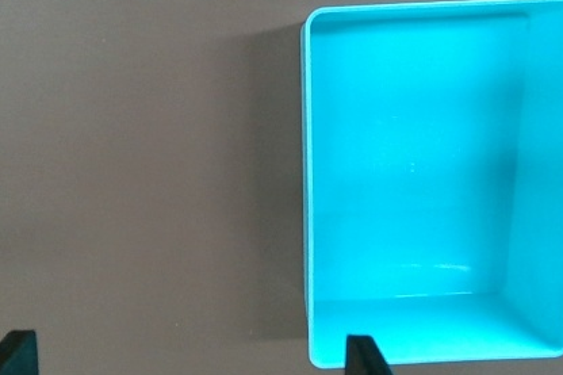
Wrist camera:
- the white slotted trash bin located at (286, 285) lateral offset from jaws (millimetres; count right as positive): Not in view.
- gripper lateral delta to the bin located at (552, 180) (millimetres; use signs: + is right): 310
